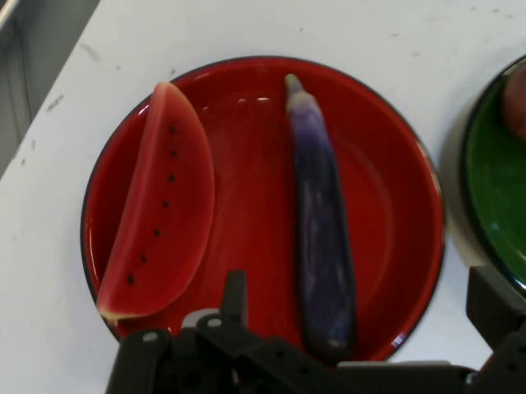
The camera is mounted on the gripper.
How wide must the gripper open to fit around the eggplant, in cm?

I'd estimate 3.3 cm.

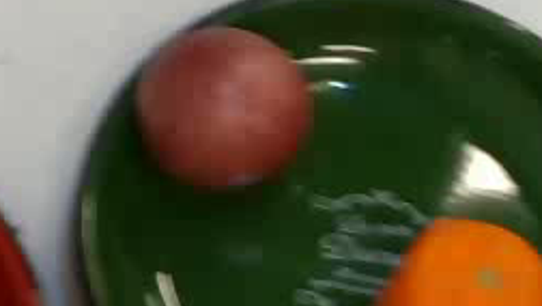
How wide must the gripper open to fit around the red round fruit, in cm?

I'd estimate 6.7 cm.

